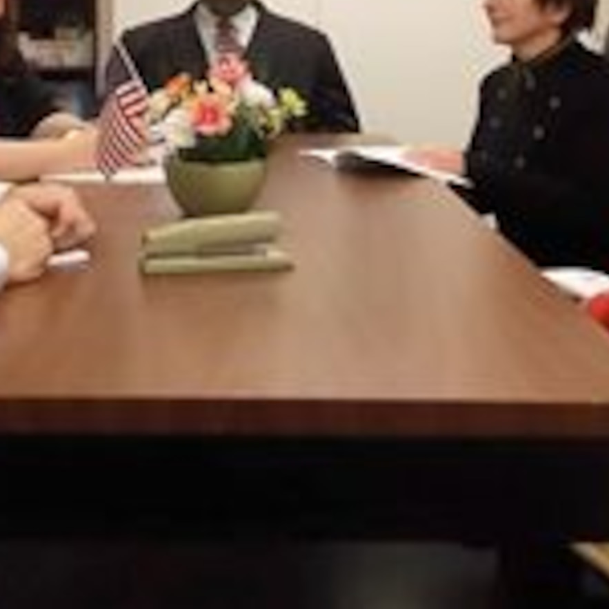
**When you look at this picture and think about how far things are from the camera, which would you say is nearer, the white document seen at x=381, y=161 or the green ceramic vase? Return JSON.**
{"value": "green ceramic vase"}

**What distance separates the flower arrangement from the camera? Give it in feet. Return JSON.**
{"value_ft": 9.1}

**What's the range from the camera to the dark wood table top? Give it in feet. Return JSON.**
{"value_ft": 7.2}

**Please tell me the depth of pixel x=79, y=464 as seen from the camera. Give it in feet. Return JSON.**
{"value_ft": 6.9}

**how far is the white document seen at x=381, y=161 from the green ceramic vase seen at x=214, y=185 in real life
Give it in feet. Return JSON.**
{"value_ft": 2.2}

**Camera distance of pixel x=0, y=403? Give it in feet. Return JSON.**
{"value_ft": 6.7}

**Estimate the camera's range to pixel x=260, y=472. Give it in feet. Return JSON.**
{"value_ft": 7.0}

